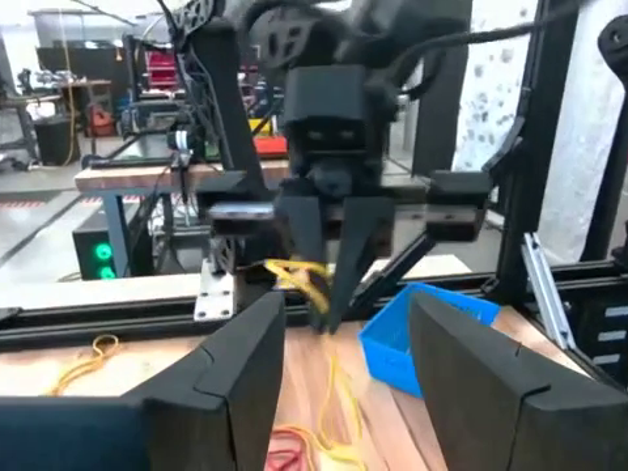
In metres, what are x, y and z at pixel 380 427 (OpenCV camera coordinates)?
(0.063, 0.184, 0.404)

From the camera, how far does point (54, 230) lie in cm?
329.1

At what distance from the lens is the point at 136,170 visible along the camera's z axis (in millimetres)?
1513

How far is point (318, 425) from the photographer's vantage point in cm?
40.7

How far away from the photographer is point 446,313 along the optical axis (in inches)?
3.56

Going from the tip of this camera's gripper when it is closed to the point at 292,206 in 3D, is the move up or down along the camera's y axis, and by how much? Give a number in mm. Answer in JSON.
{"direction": "up", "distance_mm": 37}

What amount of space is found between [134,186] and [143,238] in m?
0.559

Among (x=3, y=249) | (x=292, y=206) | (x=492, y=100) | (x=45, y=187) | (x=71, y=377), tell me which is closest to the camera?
(x=292, y=206)

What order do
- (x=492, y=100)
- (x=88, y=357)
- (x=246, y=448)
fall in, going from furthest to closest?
(x=492, y=100) → (x=88, y=357) → (x=246, y=448)

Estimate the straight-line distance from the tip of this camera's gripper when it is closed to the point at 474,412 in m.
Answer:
0.042

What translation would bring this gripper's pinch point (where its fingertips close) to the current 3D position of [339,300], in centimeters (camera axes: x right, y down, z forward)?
(0.4, 1.5, 12.2)

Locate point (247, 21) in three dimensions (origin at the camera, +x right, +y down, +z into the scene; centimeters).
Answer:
(-6.3, -20.4, 40.5)

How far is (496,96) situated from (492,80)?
12.8 cm

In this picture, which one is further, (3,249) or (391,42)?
(3,249)

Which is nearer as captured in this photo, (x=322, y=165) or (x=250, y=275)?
(x=322, y=165)

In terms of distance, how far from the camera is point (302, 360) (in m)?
0.502

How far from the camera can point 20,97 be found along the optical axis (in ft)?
15.898

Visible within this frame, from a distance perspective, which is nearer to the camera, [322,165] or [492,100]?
[322,165]

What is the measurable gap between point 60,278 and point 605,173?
10.474 feet

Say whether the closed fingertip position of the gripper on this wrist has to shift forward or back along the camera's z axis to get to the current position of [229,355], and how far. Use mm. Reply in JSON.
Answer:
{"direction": "back", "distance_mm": 40}

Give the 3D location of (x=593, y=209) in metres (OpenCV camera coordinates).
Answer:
(1.562, -0.142, 2.357)

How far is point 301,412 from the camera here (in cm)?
42.4

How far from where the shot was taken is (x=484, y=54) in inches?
129.53

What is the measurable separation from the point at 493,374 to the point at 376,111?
7.33 inches

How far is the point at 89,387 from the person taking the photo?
45.9 cm

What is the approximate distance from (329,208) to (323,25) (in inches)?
5.11

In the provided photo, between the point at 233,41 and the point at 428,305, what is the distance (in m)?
0.509
